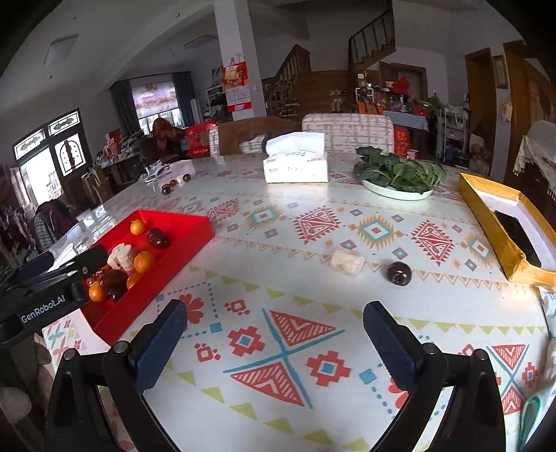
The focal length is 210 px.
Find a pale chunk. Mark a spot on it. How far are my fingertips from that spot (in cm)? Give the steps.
Where the fingertips would meet: at (276, 298), depth ≈ 12.9 cm
Pale chunk: at (346, 261), depth ≈ 21.2 cm
Forward = object depth - fingertip depth = 21.2 - 12.9 = 8.3 cm
Right of the fingertips ≈ 7.4 cm
Down from the fingertips ≈ -1.4 cm
Total distance = √(forward² + right² + down²) = √(8.3² + 7.4² + (-1.4)²) = 11.2 cm
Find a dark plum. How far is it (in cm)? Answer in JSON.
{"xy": [399, 273], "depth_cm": 19.1}
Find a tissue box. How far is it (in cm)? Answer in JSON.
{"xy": [294, 163], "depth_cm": 42.7}
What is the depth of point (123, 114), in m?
3.651
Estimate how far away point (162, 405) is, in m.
0.126
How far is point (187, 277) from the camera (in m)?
0.260
